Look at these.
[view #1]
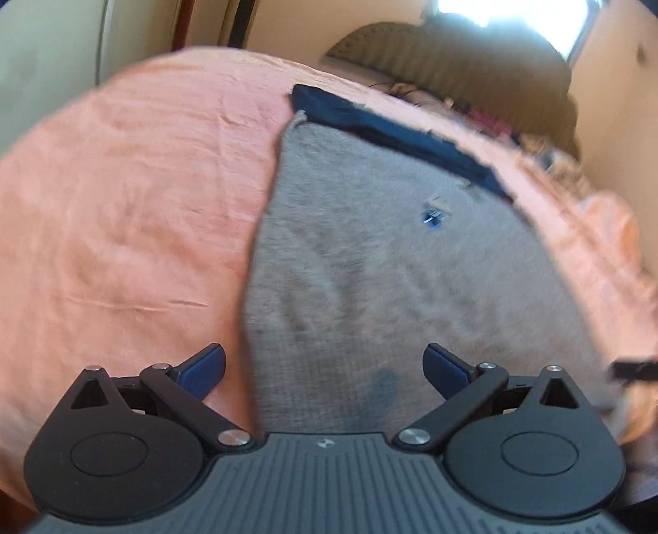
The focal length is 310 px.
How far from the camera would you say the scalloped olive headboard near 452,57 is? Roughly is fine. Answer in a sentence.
I'd estimate 1.23 m.
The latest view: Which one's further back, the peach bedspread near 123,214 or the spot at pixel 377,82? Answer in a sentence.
That would be the spot at pixel 377,82.
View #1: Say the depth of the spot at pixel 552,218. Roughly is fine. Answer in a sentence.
I'd say 0.54 m.
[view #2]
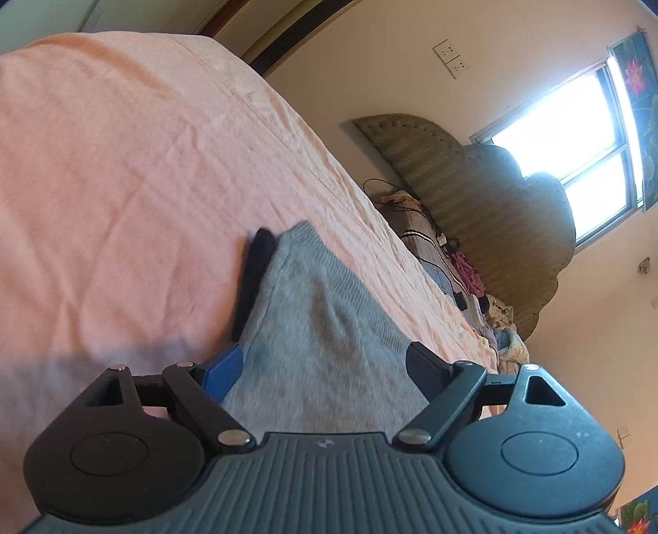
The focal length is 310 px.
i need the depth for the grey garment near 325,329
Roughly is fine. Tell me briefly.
0.26 m from the camera.
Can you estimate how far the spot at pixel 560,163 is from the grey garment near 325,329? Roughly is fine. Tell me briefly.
~1.76 m
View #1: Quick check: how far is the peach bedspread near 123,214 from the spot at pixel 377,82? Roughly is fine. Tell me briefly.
1.59 m or so.
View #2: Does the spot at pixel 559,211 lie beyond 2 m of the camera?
Nope.
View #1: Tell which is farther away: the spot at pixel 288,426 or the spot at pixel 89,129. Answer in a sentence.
The spot at pixel 89,129 lies farther out.
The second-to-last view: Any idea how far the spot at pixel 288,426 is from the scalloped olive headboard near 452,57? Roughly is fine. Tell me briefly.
approx 1.79 m
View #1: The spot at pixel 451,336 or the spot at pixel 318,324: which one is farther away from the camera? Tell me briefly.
the spot at pixel 451,336
